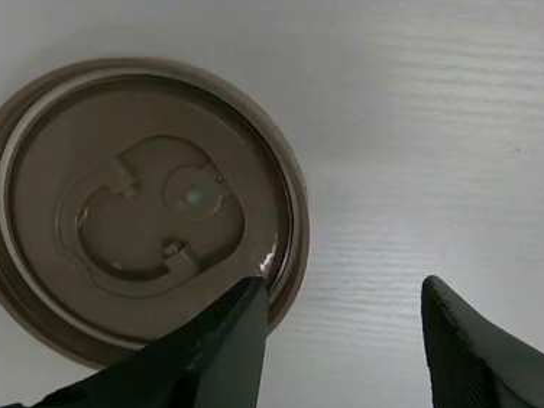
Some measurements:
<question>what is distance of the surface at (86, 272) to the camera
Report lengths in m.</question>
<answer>0.217 m</answer>
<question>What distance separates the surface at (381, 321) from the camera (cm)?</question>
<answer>22.1 cm</answer>
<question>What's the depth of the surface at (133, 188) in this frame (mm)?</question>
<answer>207 mm</answer>
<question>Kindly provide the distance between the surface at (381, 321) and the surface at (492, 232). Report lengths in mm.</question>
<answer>56 mm</answer>
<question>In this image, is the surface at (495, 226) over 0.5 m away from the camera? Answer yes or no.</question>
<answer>no</answer>
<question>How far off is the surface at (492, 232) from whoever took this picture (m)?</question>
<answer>0.205 m</answer>
